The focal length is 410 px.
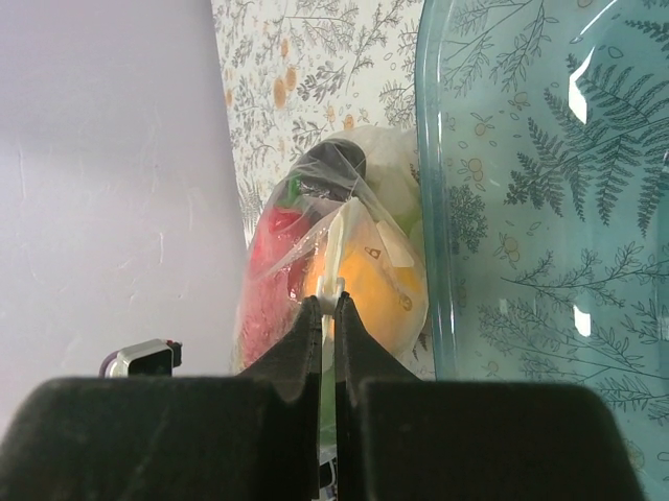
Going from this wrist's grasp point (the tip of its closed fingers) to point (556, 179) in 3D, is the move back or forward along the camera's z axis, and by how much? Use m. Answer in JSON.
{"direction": "forward", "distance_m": 0.085}

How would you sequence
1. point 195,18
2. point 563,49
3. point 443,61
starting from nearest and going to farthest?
1. point 563,49
2. point 443,61
3. point 195,18

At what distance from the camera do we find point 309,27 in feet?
1.451

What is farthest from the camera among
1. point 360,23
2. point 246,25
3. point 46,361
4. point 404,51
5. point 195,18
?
point 195,18

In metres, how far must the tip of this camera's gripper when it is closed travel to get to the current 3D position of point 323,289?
0.008

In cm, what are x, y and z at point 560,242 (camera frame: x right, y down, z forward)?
(13.2, -0.7, 23.8)

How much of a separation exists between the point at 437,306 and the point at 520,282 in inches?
3.36

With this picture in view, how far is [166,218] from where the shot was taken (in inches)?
29.17

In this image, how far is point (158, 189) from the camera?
28.77 inches

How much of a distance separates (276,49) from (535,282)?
436mm

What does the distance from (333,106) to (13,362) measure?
64.2cm

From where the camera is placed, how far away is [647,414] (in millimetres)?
213

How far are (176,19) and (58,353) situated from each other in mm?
612

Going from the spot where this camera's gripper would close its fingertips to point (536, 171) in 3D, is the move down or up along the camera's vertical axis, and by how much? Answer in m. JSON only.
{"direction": "up", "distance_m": 0.069}

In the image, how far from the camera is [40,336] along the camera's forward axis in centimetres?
65.9

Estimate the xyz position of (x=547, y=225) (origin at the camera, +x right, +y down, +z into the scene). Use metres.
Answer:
(0.127, -0.017, 0.244)

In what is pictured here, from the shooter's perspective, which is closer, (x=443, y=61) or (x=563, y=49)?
(x=563, y=49)

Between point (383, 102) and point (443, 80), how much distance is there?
0.073 meters

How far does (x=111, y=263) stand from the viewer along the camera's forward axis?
2.303 ft

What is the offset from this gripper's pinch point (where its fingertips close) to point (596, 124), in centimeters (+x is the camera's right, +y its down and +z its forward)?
(13.7, -8.7, 6.2)

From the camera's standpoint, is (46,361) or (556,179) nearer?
(556,179)

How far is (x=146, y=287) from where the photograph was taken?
28.83 inches

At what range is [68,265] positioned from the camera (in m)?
0.671

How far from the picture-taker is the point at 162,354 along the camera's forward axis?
1.240 feet

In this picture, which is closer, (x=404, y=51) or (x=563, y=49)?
(x=563, y=49)

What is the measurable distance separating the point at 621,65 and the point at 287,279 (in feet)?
0.648

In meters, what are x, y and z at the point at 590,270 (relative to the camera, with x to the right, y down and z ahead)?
(0.142, 0.009, 0.226)
